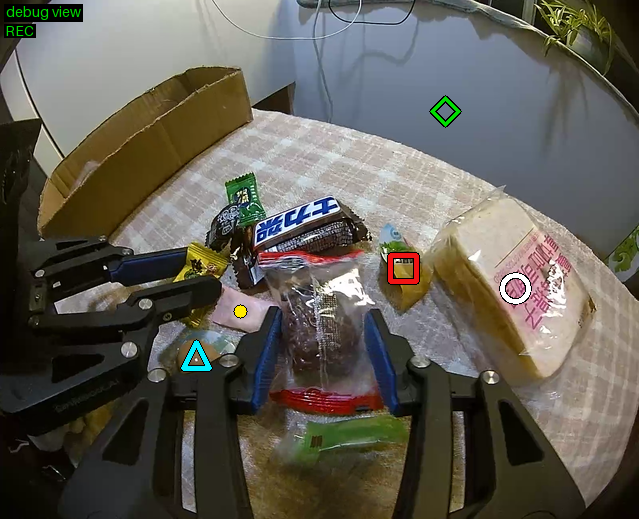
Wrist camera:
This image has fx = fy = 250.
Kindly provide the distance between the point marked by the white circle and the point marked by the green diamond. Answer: 22.0 inches
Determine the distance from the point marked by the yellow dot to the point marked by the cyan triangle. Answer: 1.4 inches
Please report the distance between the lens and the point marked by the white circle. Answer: 3.7 inches
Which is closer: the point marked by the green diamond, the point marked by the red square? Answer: the point marked by the red square
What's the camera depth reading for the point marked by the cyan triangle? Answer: 4.1 inches
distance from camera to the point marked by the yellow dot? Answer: 5.1 inches
